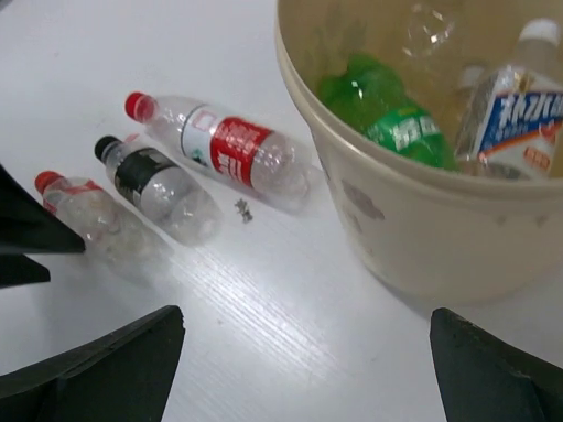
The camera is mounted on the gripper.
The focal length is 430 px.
The gap between the jaw tips and the green plastic bottle is about 196 millimeters.
The axial distance from the jaws to the beige bin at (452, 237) is 75 millimeters.
